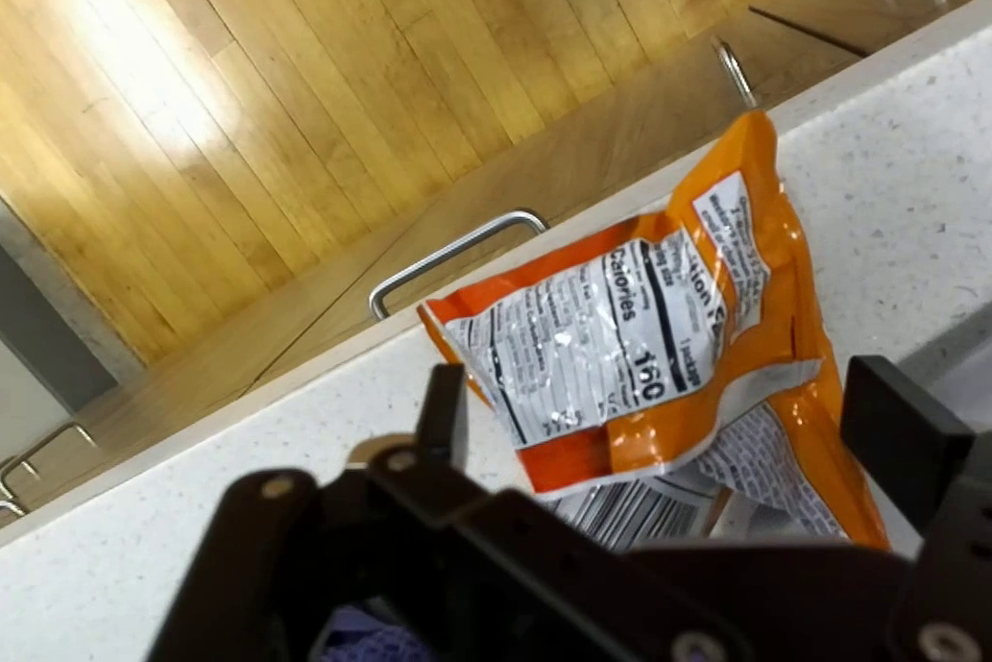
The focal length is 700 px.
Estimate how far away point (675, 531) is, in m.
0.195
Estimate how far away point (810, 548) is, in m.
0.093
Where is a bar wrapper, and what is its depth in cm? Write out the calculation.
Pixel: (643, 351)
Opposite edges: (500, 418), (822, 328)
Size in pixels = √((822 - 500)² + (418 - 328)²) = 334 px
Actual size ≈ 8.8 cm
Depth = focal length · actual size / size in pixels = 700 · 8.8 / 334 = 18.4 cm
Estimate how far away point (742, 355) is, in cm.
17.8
